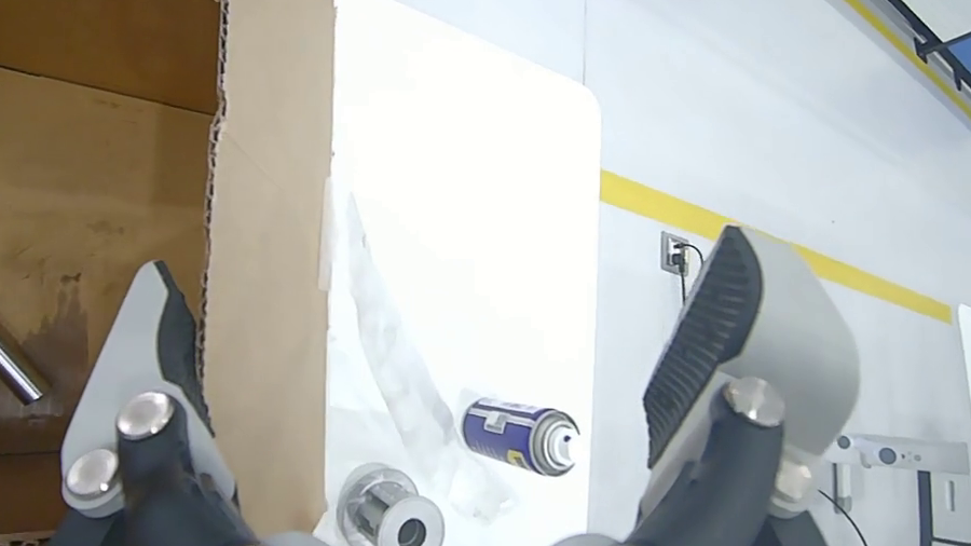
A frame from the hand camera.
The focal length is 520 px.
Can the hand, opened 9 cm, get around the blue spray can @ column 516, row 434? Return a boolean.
true
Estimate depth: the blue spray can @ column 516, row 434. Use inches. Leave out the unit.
13.9
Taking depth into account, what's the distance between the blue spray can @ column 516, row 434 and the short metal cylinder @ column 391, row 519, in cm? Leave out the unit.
9.4
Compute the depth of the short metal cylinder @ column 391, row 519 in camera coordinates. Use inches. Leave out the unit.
12.4
